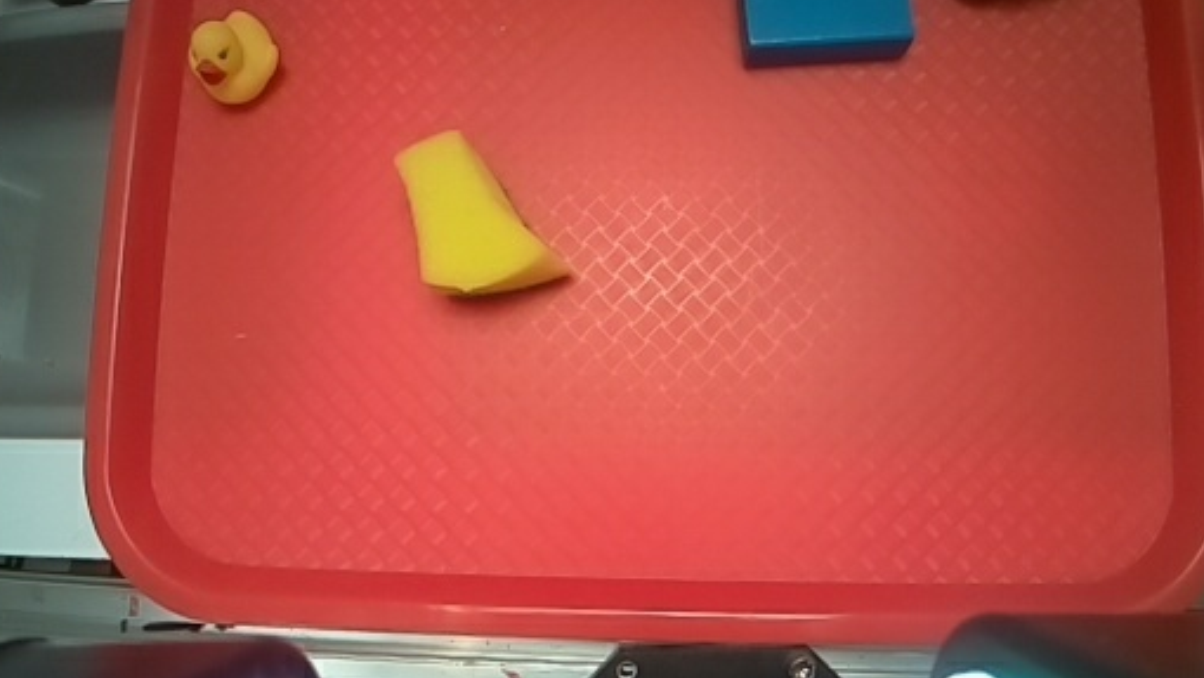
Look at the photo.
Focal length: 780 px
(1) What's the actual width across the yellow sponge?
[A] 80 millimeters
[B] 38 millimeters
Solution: [B] 38 millimeters
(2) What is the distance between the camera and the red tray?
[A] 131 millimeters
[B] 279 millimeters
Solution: [B] 279 millimeters
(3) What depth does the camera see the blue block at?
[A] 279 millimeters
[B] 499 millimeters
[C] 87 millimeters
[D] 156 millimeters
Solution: [A] 279 millimeters
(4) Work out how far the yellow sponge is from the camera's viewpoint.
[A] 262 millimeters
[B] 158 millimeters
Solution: [A] 262 millimeters
